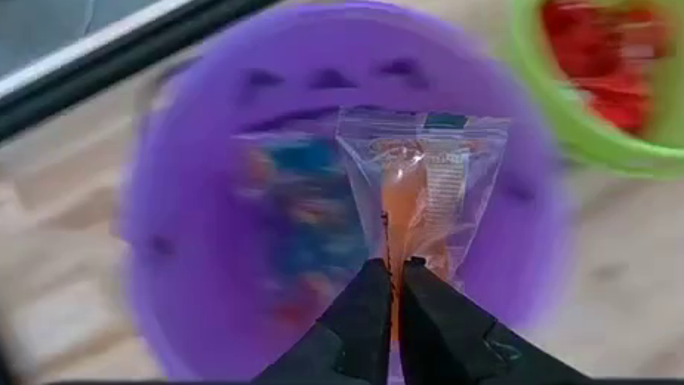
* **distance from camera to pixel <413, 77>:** 240 millimetres
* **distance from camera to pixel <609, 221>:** 324 millimetres
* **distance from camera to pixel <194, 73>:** 197 millimetres
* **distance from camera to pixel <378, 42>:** 223 millimetres
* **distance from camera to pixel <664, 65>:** 308 millimetres
